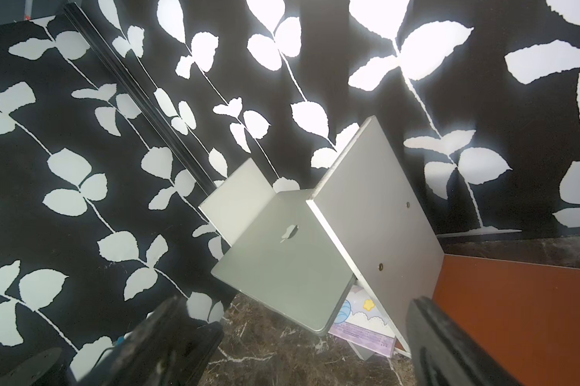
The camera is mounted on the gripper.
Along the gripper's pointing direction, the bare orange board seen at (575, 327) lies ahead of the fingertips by 0.102 meters.
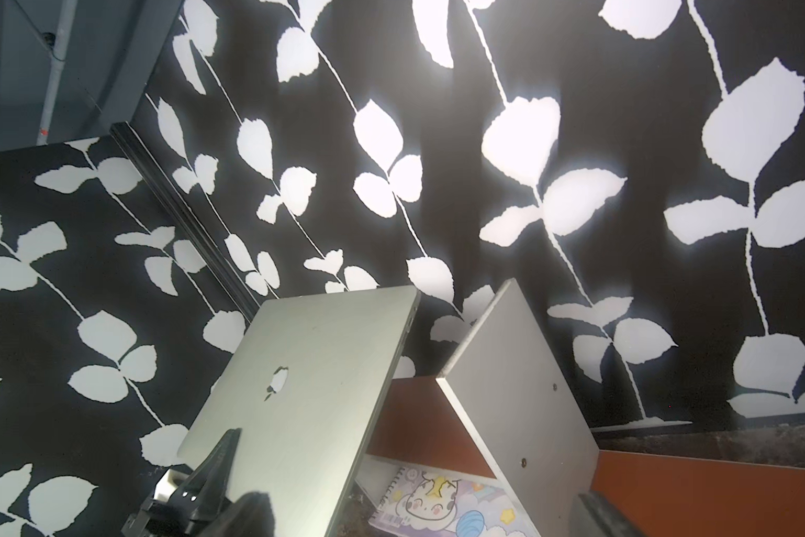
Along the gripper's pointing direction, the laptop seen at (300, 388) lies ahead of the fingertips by 0.202 meters.
